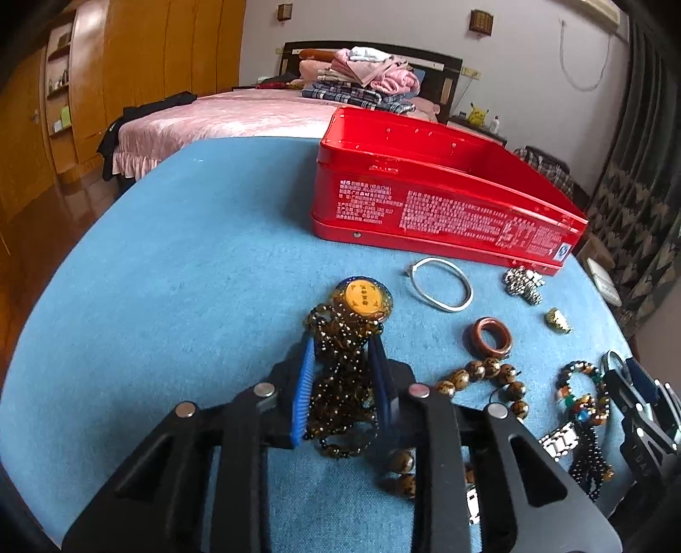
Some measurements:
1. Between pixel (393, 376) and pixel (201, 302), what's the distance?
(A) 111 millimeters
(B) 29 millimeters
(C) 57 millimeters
A
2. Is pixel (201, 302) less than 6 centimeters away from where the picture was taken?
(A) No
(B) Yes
A
